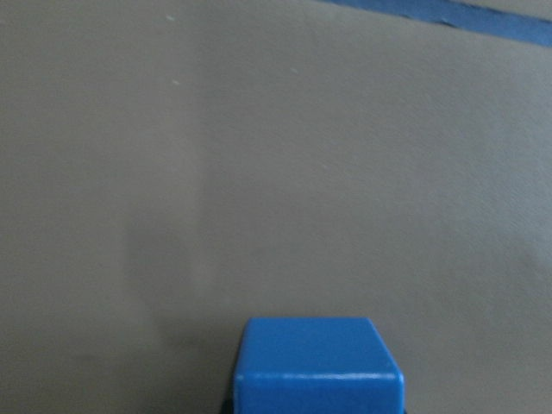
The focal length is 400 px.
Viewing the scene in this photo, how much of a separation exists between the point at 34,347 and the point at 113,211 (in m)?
0.072

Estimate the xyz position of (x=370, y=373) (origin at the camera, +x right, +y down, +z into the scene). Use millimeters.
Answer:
(26, 47, 112)

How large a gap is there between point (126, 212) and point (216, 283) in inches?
1.93

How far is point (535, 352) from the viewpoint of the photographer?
6.74 inches

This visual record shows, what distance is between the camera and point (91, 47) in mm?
165

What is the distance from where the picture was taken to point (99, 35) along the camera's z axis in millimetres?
165

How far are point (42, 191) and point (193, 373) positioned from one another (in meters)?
0.103

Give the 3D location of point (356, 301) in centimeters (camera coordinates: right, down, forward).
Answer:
(3.4, 4.1, 17.1)

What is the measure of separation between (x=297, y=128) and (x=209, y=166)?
0.133ft

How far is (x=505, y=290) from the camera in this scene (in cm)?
16.9

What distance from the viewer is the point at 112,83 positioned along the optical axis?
0.546ft

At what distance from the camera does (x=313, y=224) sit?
6.66 inches

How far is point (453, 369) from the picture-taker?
17.3 cm

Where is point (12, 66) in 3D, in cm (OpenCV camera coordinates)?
(-11.1, -5.8, 16.7)

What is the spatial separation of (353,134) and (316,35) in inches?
1.69

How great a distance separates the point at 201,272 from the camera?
6.78 inches

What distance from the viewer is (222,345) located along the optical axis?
0.573 feet

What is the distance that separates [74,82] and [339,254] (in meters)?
0.133
